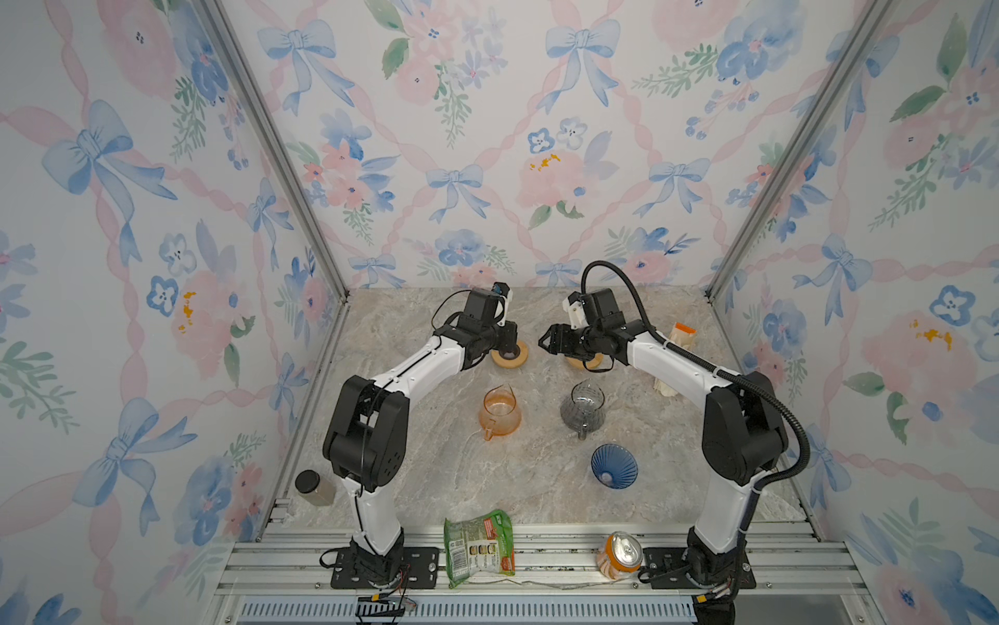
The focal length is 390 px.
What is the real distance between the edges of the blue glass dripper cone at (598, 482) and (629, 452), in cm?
10.5
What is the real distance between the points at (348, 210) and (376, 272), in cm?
21.8
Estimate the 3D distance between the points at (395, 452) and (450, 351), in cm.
19.3
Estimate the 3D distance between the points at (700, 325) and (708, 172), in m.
0.428
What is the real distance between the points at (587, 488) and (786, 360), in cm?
58.6
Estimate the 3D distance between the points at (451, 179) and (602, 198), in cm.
39.7
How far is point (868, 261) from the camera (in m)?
0.738
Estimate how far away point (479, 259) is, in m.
1.174
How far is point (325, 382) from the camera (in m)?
1.038
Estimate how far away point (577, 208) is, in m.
1.048
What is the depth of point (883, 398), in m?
0.699
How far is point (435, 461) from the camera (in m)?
0.890
